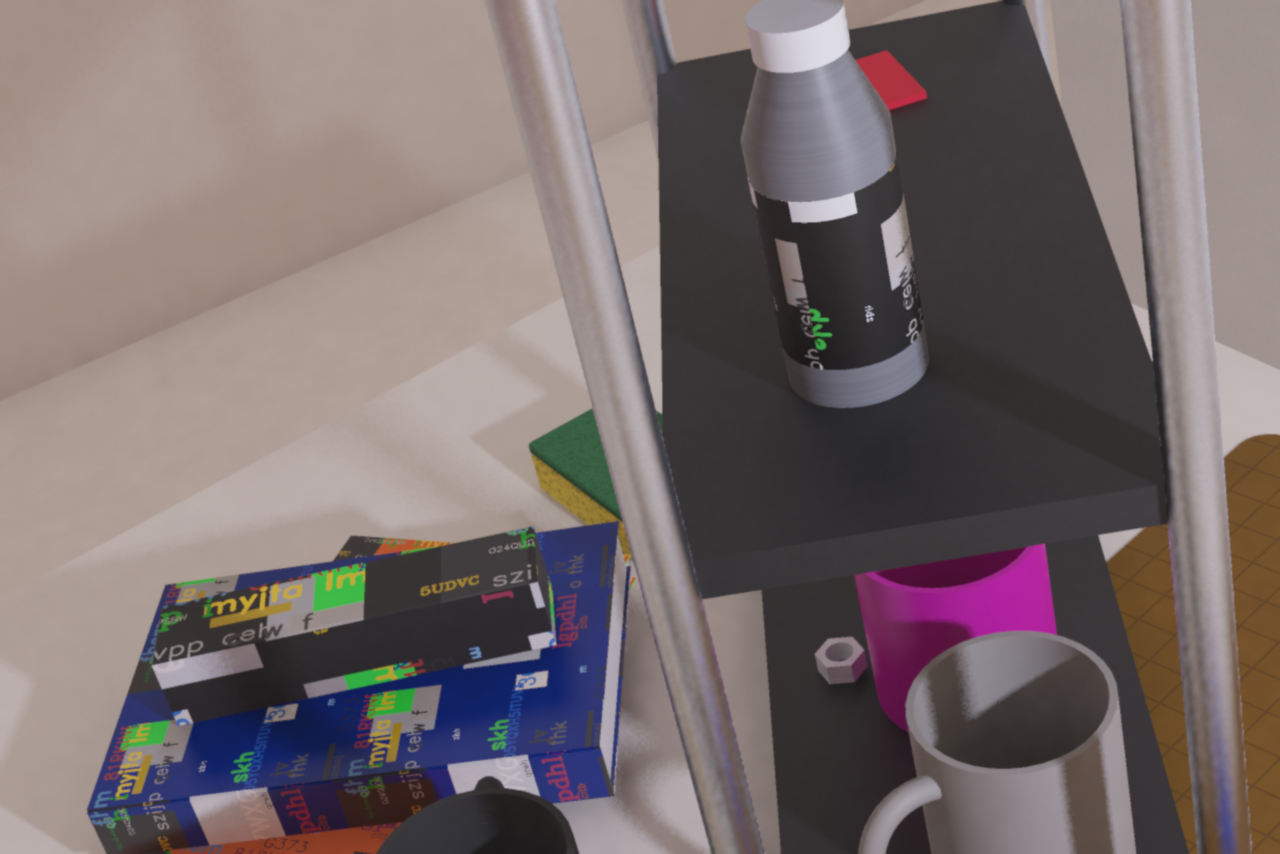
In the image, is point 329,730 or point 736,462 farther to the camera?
point 329,730

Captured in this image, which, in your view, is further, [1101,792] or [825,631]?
[825,631]

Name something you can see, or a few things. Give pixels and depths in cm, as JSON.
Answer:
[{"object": "bottle", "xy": [830, 210], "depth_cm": 67.6}]

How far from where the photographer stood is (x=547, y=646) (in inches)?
39.26

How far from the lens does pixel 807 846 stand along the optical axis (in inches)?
35.56

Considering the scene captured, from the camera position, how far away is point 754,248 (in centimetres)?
81.5

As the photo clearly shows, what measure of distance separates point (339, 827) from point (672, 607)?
35.6 centimetres

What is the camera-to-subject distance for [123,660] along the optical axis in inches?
44.57

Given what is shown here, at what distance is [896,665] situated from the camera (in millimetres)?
924

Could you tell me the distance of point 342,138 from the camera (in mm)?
3189

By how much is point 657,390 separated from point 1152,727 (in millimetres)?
405

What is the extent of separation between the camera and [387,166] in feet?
10.636

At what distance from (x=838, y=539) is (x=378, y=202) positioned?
8.728 feet

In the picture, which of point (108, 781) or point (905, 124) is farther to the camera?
point (108, 781)

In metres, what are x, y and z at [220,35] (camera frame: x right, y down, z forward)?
(-0.579, -0.540, 3.037)

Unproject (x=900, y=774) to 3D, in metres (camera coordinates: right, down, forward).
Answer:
(0.110, 0.146, 0.926)

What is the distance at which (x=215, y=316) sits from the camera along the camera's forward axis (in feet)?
10.457

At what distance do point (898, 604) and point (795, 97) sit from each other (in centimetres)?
29.8
